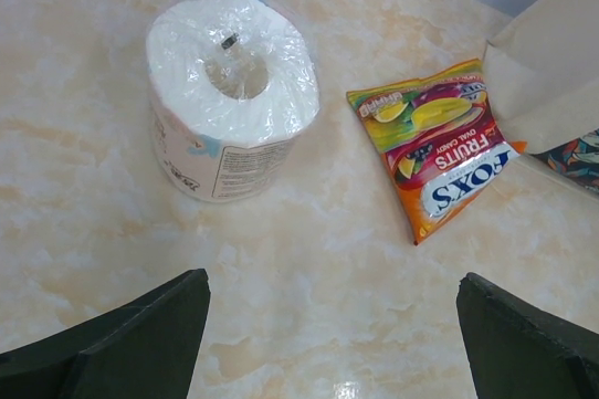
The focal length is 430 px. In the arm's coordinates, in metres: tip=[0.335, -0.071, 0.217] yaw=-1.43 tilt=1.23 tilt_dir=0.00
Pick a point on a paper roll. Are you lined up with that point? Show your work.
Paper roll: pixel (234, 90)
Spot straight below the gripper: (236, 335)
Gap right in the picture ≈ -0.030 m
Gap up in the picture ≈ 0.130 m
Picture right, in the arm's axes = (cos(yaw), sin(yaw)) = (cos(-1.43), sin(-1.43)) = (0.140, -0.990)
Picture up, in the arm's axes = (-sin(yaw), cos(yaw)) = (0.990, 0.140)
Move = gap right × picture right + gap up × picture up = -0.030 × (0.140, -0.990) + 0.130 × (0.990, 0.140) = (0.125, 0.048) m
Target = tip + move = (0.335, -0.071) + (0.125, 0.048) = (0.460, -0.023) m
Distance to move = √(0.125² + 0.048²) = 0.134 m
Lined up (within 0.02 m)? 0.134 ≥ 0.02, so no
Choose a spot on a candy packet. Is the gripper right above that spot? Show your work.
Candy packet: pixel (430, 127)
Spot straight below the gripper: (236, 335)
Gap right in the picture ≈ 0.146 m
Gap up in the picture ≈ 0.178 m
Picture right, in the arm's axes = (cos(yaw), sin(yaw)) = (cos(-1.43), sin(-1.43)) = (0.140, -0.990)
Picture up, in the arm's axes = (-sin(yaw), cos(yaw)) = (0.990, 0.140)
Move = gap right × picture right + gap up × picture up = 0.146 × (0.140, -0.990) + 0.178 × (0.990, 0.140) = (0.197, -0.120) m
Target = tip + move = (0.335, -0.071) + (0.197, -0.120) = (0.532, -0.191) m
Distance to move = √(0.197² + (-0.120)²) = 0.231 m
Lined up (within 0.02 m)? 0.231 ≥ 0.02, so no
